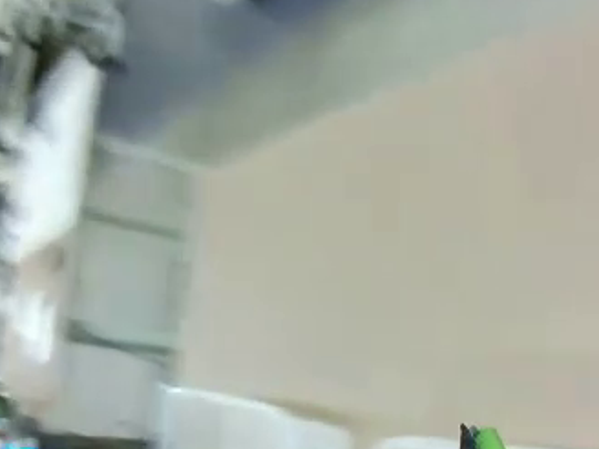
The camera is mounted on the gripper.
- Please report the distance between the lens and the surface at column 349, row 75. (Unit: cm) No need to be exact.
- 229 cm
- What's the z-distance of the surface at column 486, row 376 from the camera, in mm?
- 562 mm
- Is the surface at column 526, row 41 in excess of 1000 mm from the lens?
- No
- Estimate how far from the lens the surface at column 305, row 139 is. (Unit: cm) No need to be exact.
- 90 cm
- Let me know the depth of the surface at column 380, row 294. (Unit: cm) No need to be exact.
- 71 cm
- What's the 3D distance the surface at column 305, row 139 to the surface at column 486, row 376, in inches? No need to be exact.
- 18 in
